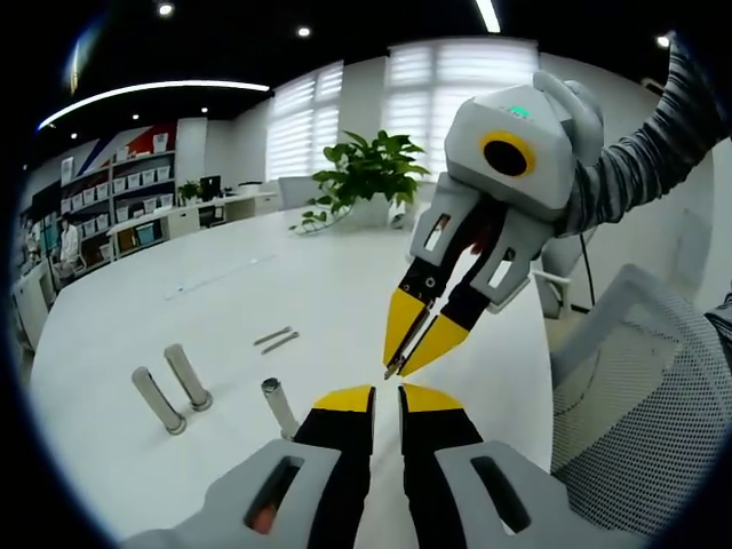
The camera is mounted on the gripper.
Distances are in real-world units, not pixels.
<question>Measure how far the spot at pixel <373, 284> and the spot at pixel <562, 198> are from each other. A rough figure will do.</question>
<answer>1 ft</answer>
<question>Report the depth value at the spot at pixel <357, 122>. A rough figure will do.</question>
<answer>8 ft</answer>
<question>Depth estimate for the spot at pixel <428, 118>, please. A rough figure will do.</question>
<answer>7 ft</answer>
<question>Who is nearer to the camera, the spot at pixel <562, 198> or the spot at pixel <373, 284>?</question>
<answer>the spot at pixel <562, 198></answer>
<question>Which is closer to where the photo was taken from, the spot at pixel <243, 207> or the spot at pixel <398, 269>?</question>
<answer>the spot at pixel <398, 269></answer>
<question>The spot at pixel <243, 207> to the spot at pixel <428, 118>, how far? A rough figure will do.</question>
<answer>9 ft</answer>
